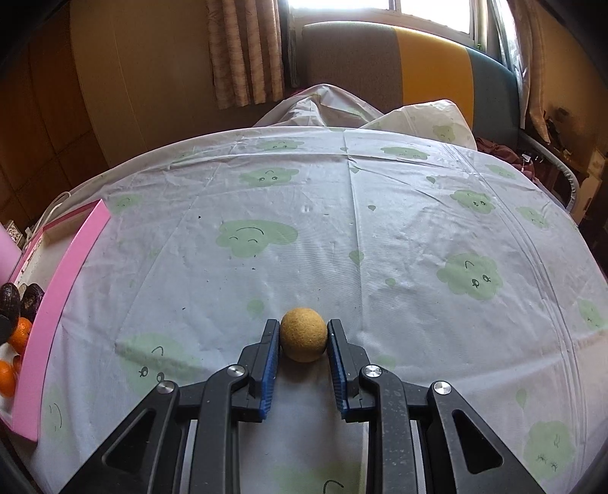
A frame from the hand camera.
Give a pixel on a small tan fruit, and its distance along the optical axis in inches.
[304, 334], 4.2 inches
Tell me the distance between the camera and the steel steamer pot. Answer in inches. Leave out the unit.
steel steamer pot not visible
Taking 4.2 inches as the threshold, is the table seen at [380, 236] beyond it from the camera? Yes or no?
yes
